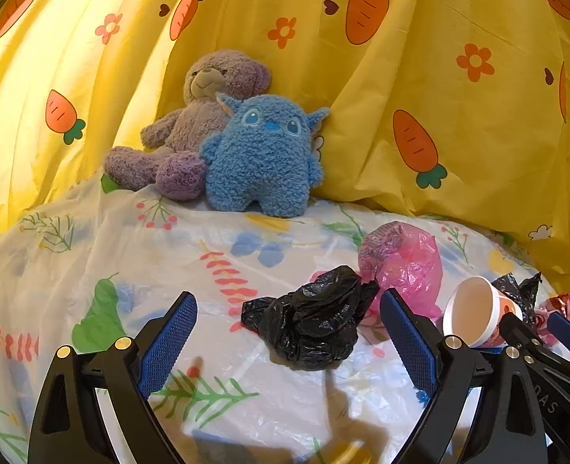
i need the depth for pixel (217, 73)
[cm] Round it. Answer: 39cm
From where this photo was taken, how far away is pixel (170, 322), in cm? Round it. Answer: 9cm
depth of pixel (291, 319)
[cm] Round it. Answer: 15cm
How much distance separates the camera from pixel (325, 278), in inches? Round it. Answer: 6in
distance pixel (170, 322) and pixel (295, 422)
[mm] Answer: 110mm
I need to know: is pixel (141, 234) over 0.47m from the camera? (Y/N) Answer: N
